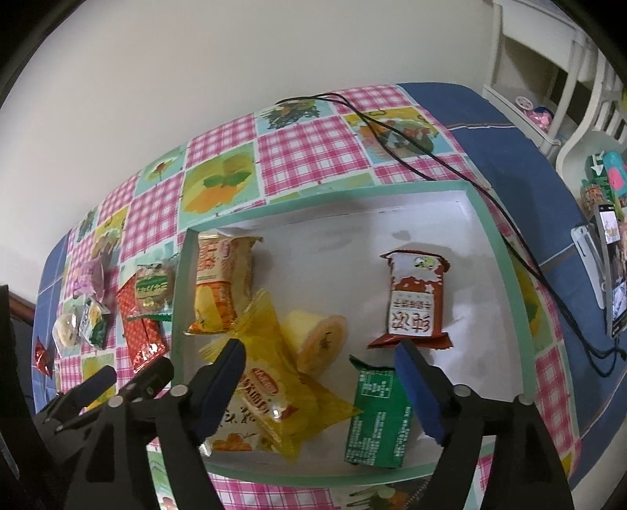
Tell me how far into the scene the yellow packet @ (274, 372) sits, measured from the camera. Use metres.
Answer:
0.133 m
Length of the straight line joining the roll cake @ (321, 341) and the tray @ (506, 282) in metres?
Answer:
0.161 m
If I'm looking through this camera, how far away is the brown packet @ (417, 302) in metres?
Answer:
0.159 m
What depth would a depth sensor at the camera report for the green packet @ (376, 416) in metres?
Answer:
0.135 m
